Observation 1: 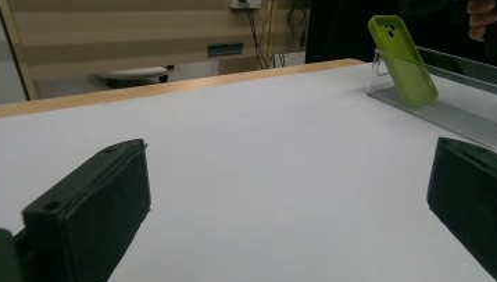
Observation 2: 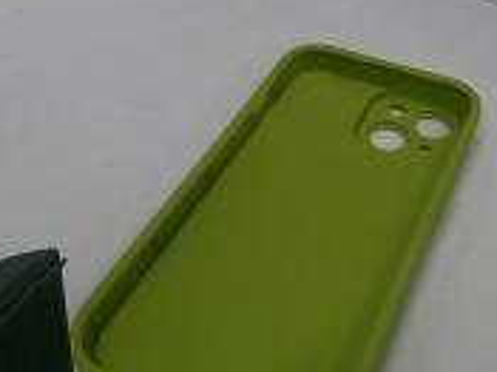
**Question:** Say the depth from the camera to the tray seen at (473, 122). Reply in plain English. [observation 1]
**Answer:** Estimated at 36.6 cm.

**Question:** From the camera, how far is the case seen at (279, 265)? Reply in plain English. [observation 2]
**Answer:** Depth: 18.4 cm.

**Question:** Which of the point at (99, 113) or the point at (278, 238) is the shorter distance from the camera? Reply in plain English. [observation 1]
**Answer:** The point at (278, 238) sits closer.

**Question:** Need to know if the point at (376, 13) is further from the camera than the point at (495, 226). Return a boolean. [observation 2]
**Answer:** true

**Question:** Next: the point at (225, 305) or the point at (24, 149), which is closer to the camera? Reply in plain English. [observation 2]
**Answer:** The point at (225, 305) is closer.

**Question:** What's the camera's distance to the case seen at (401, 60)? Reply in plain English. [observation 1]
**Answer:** Around 41.3 cm.

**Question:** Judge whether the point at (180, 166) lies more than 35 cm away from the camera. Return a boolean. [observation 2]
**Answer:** false

